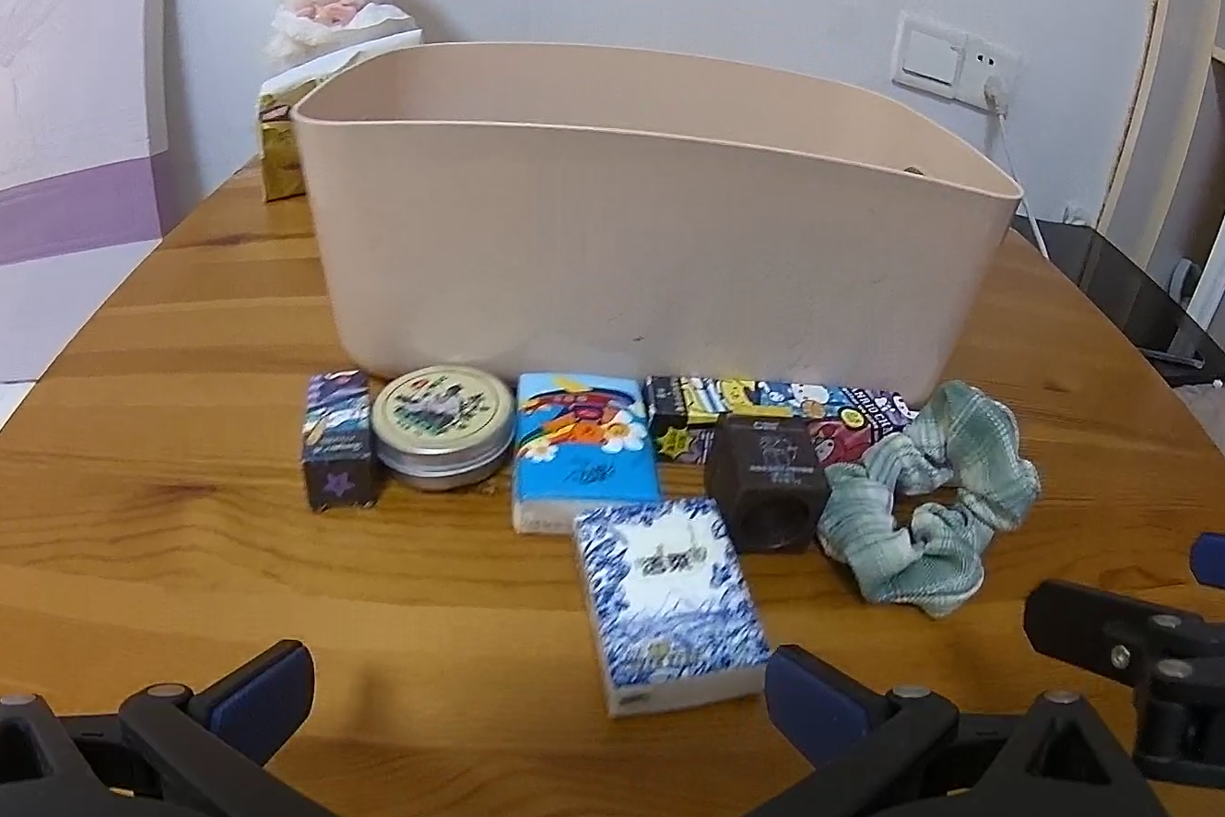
Input: Find a blue-and-white tissue pack and give the pixel.
Output: [665, 606]
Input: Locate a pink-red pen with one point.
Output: I don't see a pink-red pen.
Input: At which pixel can you see a cartoon tissue pack, and how far away, in centimetres?
Output: [583, 449], 22.8 cm
Input: Give a pixel on a small purple box, and its distance along the optical axis in centimetres.
Output: [338, 453], 22.3 cm
Input: Where in the image do you see a beige bin, and how far from the camera (in centimetres)?
Output: [633, 251], 22.1 cm
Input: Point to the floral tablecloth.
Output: I can't spot any floral tablecloth.
